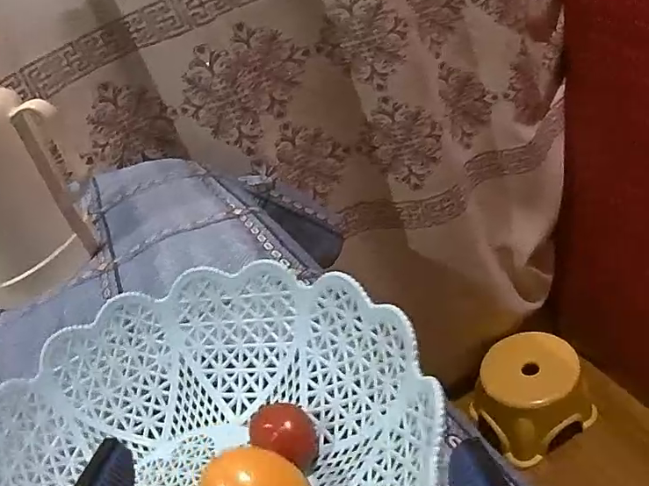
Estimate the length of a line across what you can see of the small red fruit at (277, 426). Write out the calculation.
Actual size ≈ 3.0 cm
Edges: (253, 414), (318, 448)
Size in the image = √((318 - 253)² + (448 - 414)²) = 73 px
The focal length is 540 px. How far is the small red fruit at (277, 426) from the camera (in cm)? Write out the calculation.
Distance = focal length · actual size / size in the image = 540 · 3.0 / 73 = 22.2 cm
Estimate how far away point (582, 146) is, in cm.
85.7
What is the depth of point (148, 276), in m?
0.398
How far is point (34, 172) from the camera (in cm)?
42.4
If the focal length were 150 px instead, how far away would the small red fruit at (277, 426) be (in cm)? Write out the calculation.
Distance = focal length · actual size / size in the image = 150 · 3.0 / 73 = 6.2 cm
